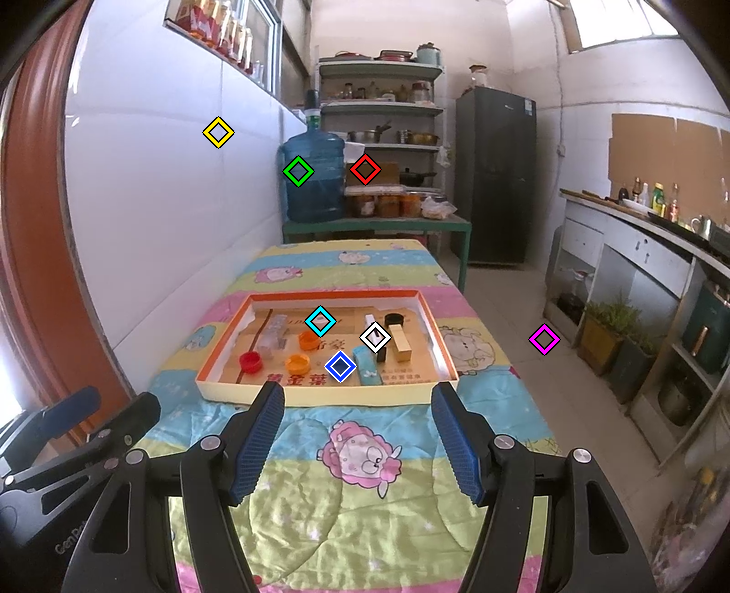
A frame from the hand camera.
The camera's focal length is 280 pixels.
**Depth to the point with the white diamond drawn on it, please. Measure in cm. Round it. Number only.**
37

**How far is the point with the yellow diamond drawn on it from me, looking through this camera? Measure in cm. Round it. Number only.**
49

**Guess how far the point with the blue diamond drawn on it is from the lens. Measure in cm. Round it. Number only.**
35

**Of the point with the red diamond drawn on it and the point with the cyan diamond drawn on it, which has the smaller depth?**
point with the cyan diamond drawn on it

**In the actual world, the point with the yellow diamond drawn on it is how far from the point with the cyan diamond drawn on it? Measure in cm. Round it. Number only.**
51

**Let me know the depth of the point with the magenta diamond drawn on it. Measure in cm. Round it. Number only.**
127

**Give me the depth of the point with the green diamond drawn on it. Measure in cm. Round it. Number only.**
105

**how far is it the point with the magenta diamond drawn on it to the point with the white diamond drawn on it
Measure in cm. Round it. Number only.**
132

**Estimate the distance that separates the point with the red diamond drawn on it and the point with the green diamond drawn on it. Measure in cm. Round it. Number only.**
31

